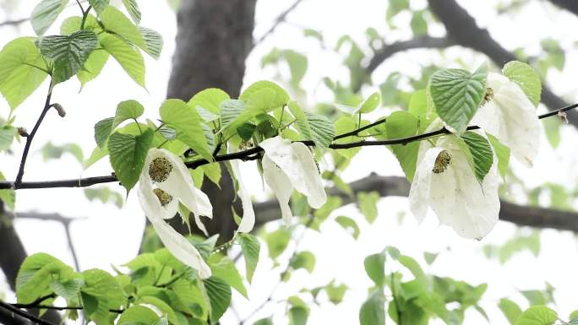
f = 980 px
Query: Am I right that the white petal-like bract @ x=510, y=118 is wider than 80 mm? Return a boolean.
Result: false
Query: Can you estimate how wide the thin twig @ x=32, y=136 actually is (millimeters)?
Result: It's about 6 mm across.
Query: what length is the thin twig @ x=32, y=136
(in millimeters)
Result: About 117 mm, I think.
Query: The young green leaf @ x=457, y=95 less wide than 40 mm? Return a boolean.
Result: false
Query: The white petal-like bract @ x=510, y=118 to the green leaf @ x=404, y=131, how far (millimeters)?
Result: roughly 119 mm
